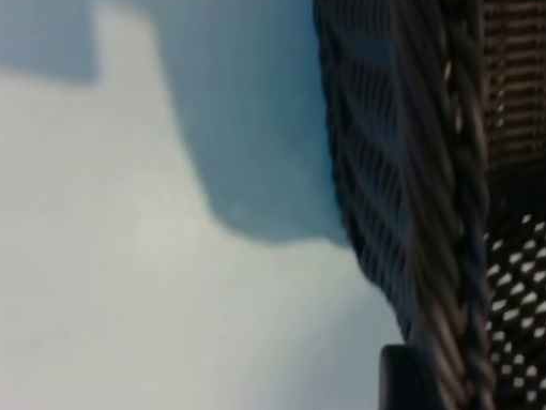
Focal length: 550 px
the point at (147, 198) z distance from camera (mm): 182
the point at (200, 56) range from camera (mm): 171
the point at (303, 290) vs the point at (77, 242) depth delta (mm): 43
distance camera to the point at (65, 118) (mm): 163
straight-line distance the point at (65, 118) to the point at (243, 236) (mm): 73
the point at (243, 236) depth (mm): 202
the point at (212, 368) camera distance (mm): 216
